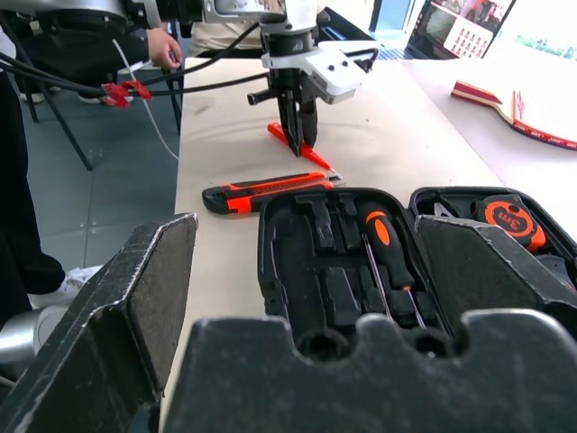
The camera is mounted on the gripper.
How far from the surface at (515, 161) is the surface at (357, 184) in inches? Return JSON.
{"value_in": 8.2}
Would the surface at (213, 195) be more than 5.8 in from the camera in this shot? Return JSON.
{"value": true}
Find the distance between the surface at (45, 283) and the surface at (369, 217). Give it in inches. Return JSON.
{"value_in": 35.6}
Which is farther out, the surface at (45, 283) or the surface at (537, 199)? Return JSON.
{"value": "surface at (45, 283)"}
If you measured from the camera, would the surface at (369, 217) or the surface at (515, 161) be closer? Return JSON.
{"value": "surface at (369, 217)"}
